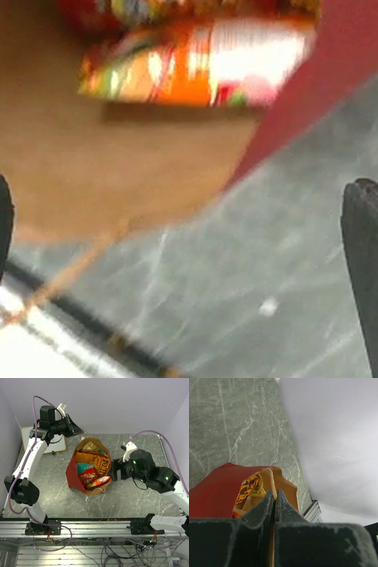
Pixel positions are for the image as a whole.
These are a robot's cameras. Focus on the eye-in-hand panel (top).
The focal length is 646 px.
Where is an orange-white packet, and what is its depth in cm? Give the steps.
Position in the image: (197, 64)
Opposite edges: (197, 22), (197, 107)
Span in the image = 107 − 22 = 85 px
Real span ≈ 4.7 cm
Distance from the camera = focal length × real span / span in the image = 646 × 4.7 / 85 = 35.7 cm
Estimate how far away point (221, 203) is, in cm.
46.2
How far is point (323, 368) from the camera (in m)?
0.43
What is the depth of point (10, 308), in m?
0.48
